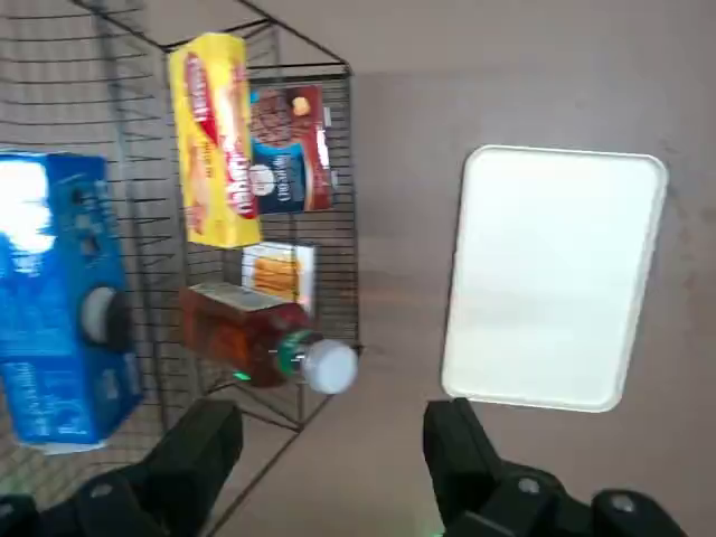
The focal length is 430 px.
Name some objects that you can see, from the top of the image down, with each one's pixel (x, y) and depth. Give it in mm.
- black wire basket: [79, 76], 620 mm
- yellow box: [209, 83], 400 mm
- white plastic tray: [555, 248], 612 mm
- brown bottle: [272, 341], 362 mm

